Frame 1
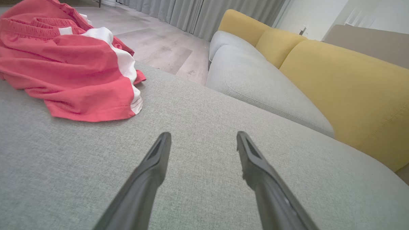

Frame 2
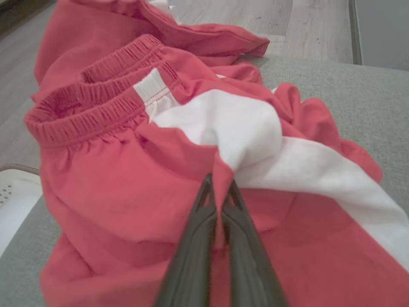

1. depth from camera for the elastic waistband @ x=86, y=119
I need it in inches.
6.4in.
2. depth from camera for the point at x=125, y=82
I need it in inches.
7.2in.
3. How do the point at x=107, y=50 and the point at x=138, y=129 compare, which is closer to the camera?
The point at x=138, y=129.
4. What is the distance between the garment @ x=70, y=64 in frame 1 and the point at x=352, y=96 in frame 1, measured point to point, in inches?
40.2in.
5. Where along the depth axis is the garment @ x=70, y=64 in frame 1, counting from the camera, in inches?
8.6in.
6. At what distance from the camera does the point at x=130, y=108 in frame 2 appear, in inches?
6.7in.
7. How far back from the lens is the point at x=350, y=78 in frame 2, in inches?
8.9in.
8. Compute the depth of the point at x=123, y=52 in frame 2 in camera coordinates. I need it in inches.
7.6in.
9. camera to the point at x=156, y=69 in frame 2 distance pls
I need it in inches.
7.0in.
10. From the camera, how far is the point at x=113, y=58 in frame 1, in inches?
9.7in.
